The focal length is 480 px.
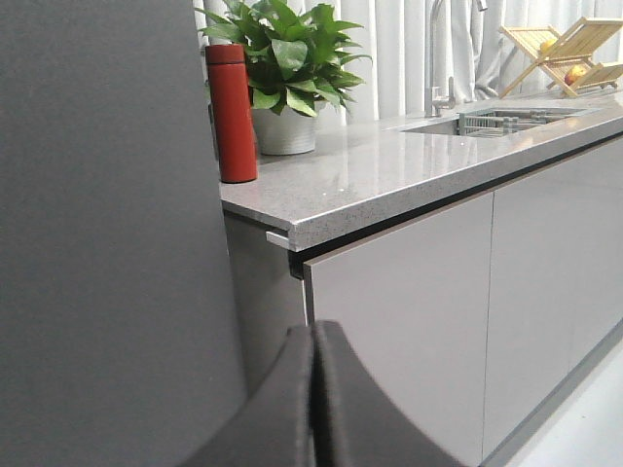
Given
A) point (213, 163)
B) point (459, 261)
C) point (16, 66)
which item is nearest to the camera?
point (16, 66)

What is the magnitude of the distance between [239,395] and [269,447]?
25.68 inches

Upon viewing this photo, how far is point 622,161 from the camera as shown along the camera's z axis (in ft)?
4.750

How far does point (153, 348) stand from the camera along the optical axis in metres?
0.556

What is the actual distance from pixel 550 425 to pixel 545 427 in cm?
1.9

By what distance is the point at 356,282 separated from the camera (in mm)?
745

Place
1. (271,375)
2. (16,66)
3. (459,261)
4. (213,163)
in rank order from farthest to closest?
(459,261) → (213,163) → (16,66) → (271,375)

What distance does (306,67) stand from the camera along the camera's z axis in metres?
1.046

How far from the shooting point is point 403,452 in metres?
0.064

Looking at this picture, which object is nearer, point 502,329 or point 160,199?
point 160,199

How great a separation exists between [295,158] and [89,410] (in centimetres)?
70.5

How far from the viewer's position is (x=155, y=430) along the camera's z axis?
1.879ft

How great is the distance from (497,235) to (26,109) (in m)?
0.871

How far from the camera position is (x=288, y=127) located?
111.8 centimetres

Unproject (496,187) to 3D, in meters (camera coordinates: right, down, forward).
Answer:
(0.383, -0.071, 0.980)

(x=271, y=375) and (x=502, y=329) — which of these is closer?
(x=271, y=375)

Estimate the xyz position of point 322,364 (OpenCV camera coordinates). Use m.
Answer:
(0.003, 0.027, 0.092)

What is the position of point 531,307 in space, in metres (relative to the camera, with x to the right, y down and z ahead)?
(0.549, 0.211, 1.186)

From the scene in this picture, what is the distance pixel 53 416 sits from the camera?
485 mm

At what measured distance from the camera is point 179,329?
0.579 meters

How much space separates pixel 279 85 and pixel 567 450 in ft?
3.955

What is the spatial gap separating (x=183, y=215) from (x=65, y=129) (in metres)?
0.158

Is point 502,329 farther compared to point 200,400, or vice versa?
point 502,329
